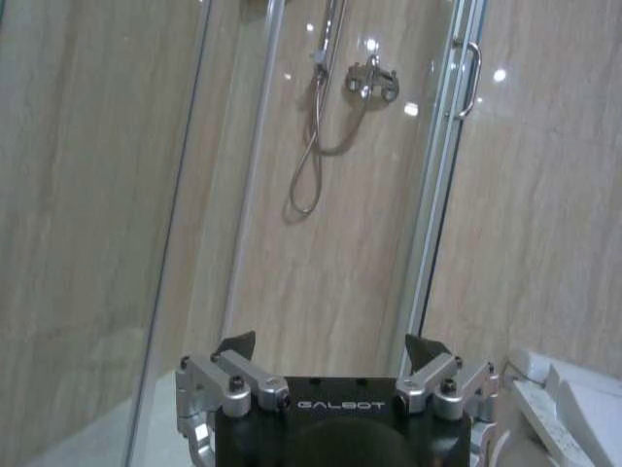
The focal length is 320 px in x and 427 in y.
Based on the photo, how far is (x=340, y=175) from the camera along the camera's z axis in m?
1.292

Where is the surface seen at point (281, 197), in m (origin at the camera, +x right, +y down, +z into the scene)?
(-0.145, -0.114, 1.319)

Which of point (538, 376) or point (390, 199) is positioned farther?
point (390, 199)

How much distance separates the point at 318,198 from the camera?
4.263 ft

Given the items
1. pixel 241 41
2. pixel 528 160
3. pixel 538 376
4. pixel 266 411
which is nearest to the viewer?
pixel 266 411

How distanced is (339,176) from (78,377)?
968 mm

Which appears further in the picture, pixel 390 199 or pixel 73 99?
pixel 390 199

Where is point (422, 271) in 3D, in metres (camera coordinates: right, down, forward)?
(0.282, 0.075, 0.840)

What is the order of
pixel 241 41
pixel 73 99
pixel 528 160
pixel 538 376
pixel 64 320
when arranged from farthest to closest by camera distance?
pixel 241 41 > pixel 528 160 > pixel 538 376 > pixel 64 320 > pixel 73 99

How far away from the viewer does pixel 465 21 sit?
33.88 inches

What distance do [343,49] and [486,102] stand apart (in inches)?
23.20

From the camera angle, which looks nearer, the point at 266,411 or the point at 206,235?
the point at 266,411

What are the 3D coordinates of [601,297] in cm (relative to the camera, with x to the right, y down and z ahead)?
(105.2, 17.6, 116.5)

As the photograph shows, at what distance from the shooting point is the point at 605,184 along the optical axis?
1.177 metres

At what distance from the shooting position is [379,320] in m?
1.246

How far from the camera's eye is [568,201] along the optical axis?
3.908 ft

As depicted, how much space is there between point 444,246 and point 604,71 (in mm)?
754

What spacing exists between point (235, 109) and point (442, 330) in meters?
1.087

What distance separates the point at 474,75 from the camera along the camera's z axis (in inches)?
33.78

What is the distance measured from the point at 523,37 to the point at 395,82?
498mm

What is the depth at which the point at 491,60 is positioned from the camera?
1.233m

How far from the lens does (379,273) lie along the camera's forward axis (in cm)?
125.4

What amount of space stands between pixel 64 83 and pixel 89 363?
39.6cm
